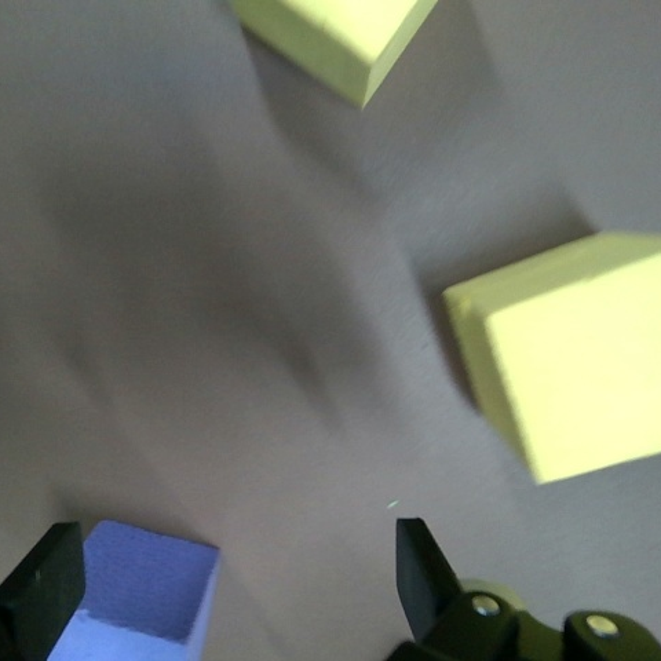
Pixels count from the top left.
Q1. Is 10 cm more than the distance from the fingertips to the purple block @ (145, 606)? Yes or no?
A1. Yes.

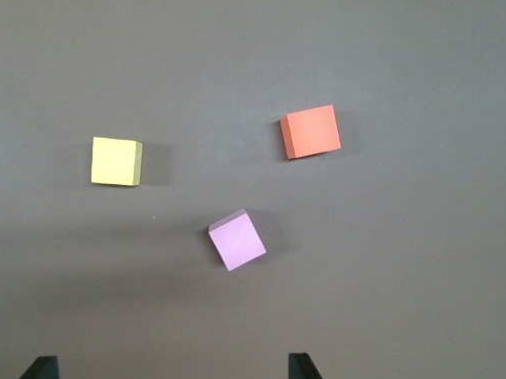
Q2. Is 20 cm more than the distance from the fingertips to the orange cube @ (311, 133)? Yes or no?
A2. No.

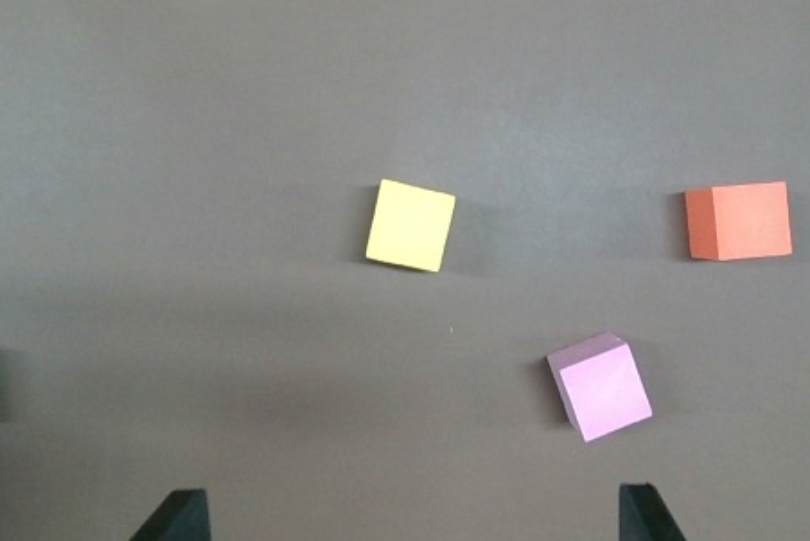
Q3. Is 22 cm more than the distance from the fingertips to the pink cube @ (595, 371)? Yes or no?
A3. No.

